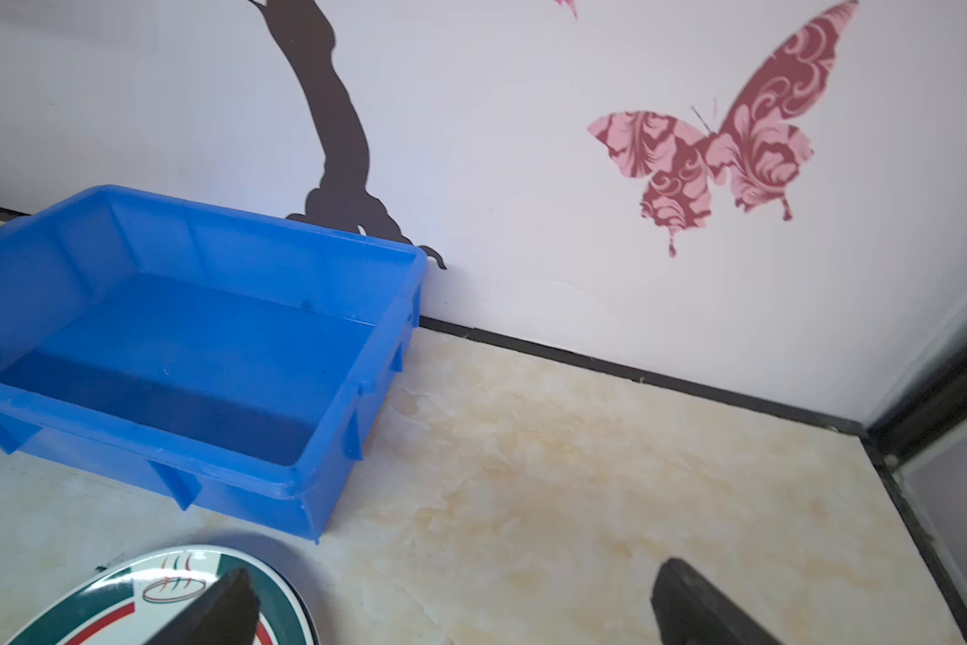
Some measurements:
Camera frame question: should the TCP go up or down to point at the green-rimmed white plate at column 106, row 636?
Down

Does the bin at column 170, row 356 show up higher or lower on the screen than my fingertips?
Higher

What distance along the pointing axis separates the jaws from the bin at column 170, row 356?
11.7 inches

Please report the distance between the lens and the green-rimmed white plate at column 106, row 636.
9.4 inches

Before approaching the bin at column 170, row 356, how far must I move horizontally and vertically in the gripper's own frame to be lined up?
Left by 10.7 inches / down by 3.9 inches

